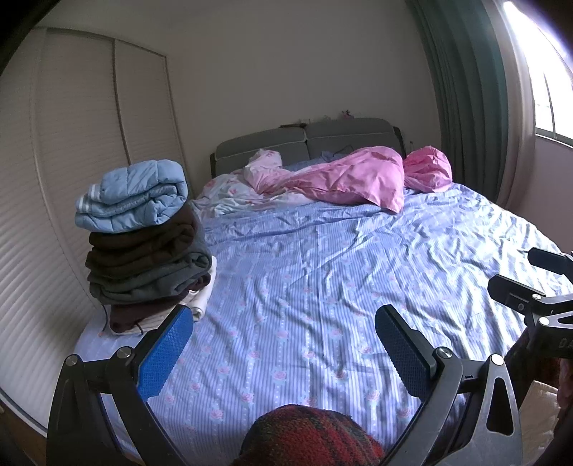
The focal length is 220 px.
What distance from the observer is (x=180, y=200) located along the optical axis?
1.306ft

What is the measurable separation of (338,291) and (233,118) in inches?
85.28

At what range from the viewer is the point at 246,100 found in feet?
6.24

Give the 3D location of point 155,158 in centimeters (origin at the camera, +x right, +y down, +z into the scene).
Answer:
(-118.5, -77.9, 168.6)

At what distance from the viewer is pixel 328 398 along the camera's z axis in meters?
0.28

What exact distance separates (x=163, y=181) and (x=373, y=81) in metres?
2.34

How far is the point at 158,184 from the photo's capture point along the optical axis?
38.0 centimetres

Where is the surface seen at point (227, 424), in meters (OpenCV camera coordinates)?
(-0.090, 0.289, 0.254)

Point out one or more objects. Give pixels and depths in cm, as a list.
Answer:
- blue striped floral sheet (322, 272): 53.3 cm
- grey headboard (304, 140): 187.6 cm

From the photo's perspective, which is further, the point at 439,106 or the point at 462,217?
the point at 439,106

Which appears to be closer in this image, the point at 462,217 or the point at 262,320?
the point at 262,320

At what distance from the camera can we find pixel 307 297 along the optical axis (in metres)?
0.48

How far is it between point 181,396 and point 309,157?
1931 mm

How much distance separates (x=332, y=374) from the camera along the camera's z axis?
0.31 meters

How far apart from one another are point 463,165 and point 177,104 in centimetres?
310.9

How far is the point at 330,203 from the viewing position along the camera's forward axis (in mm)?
843

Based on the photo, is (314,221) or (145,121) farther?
(145,121)

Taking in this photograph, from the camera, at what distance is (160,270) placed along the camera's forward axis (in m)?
0.42
